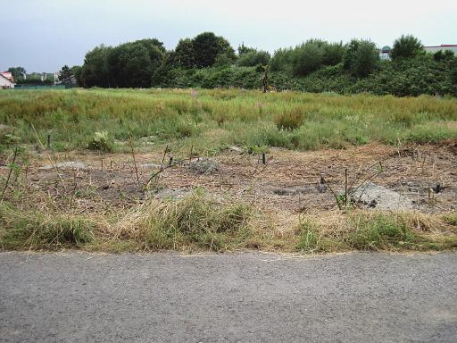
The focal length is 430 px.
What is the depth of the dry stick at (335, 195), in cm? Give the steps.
Edge pixels: (319, 178), (341, 206)
Physical span ≈ 40.7 cm
Span in the image = √((341 − 319)² + (206 − 178)²) = 36 px
Depth = focal length × physical span / span in the image = 430 × 40.7 / 36 = 486.1 cm
